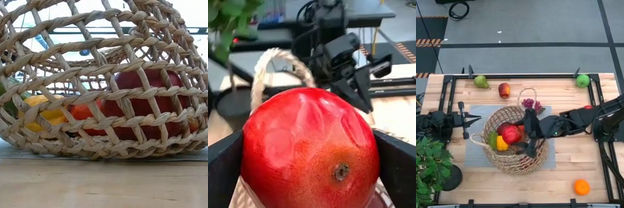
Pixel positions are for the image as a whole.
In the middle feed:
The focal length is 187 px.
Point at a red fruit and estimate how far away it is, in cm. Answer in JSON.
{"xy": [310, 151], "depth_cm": 7.9}
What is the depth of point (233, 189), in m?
0.088
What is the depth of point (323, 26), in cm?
36.5
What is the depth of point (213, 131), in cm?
53.6
